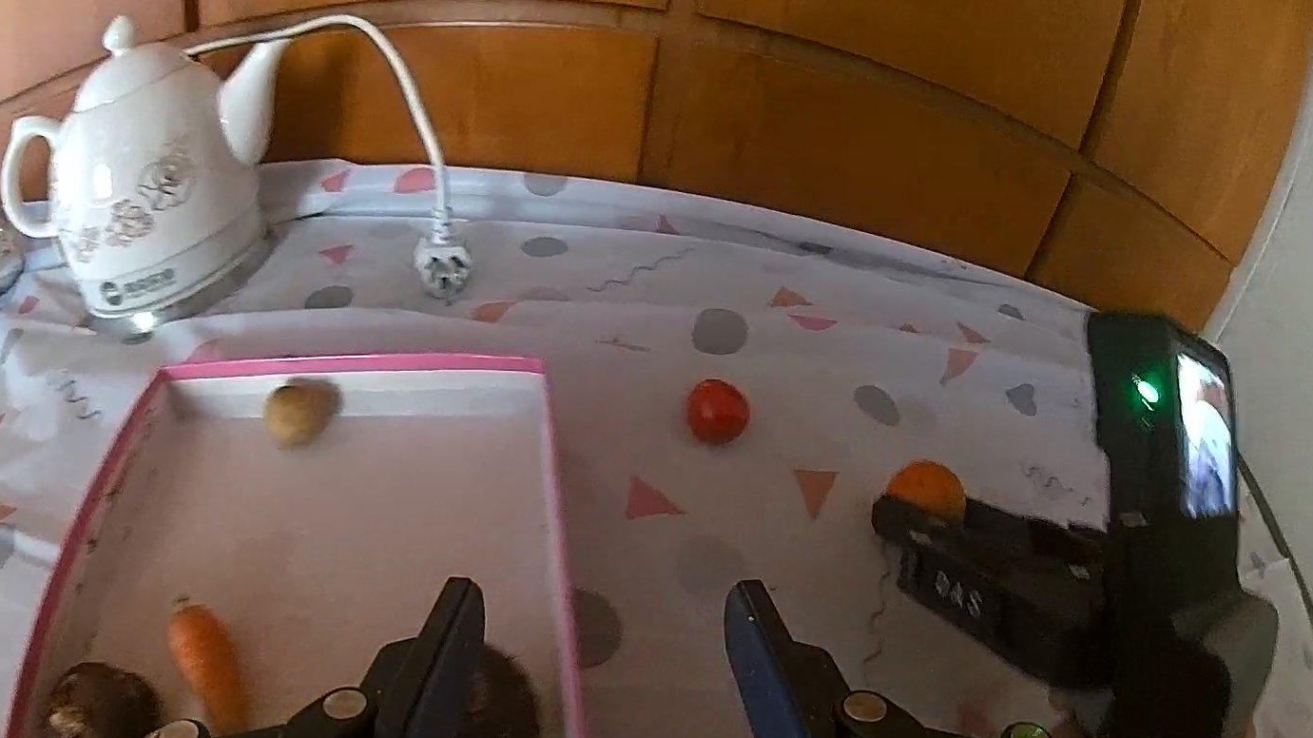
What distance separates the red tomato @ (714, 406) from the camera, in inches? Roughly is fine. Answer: About 10 in
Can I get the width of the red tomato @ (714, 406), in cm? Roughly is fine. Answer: About 3 cm
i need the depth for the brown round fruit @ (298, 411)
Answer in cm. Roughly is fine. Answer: About 22 cm
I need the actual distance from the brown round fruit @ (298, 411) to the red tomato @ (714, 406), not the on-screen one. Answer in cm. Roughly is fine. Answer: About 18 cm
